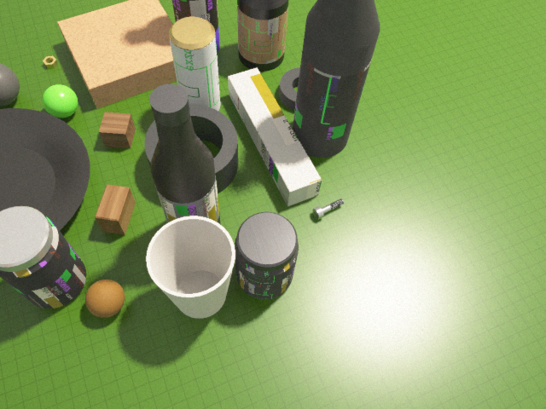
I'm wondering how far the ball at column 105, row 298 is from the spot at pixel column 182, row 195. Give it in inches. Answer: 5.6
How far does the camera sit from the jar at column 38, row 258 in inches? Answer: 17.6
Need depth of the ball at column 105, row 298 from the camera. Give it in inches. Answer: 19.9
